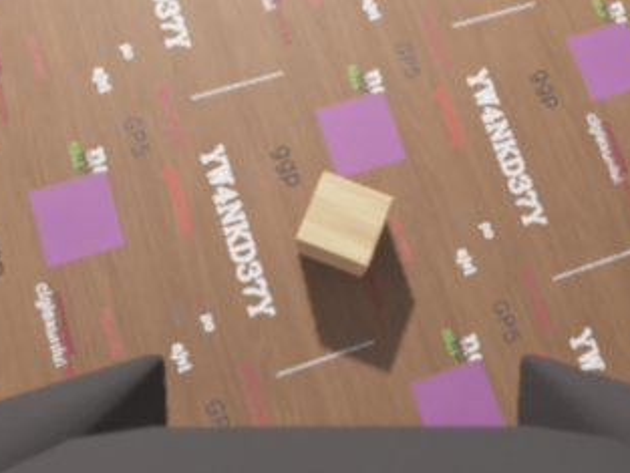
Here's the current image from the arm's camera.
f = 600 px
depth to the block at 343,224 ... 37.0 cm.
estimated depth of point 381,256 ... 41.5 cm.
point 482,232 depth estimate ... 41.9 cm.
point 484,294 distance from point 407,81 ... 16.4 cm.
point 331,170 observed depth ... 42.6 cm.
